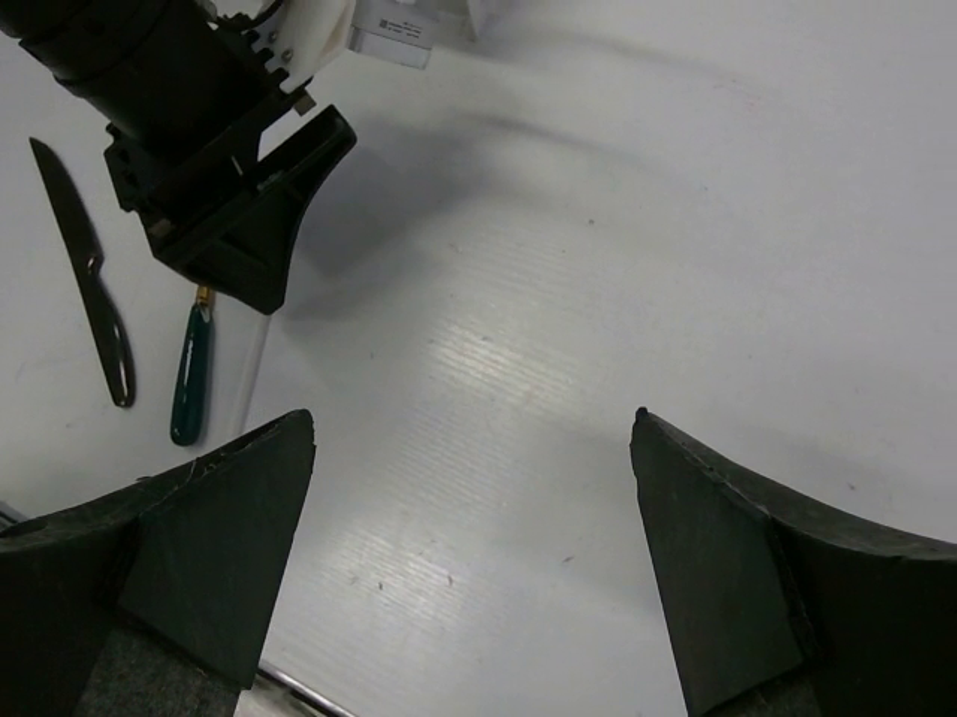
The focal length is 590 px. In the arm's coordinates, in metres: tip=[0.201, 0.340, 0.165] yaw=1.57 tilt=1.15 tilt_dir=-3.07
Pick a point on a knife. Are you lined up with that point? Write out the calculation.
Knife: at (75, 223)
Where the gripper would land, going straight down: (537, 474)
Gap right in the picture: about -0.296 m
Gap up in the picture: about 0.162 m
Picture right, in the arm's axes = (cos(yaw), sin(yaw)) = (cos(1.57), sin(1.57)) = (0.001, 1.000)
Picture up, in the arm's axes = (-sin(yaw), cos(yaw)) = (-1.000, 0.001)
Move = gap right * picture right + gap up * picture up = -0.296 * (0.001, 1.000) + 0.162 * (-1.000, 0.001) = (-0.162, -0.296) m
Target = tip + move = (0.201, 0.340) + (-0.162, -0.296) = (0.039, 0.044) m
Length of the move = sqrt((-0.162)^2 + (-0.296)^2) = 0.337 m
Lined up (within 0.02 m)? 0.337 >= 0.02, so no
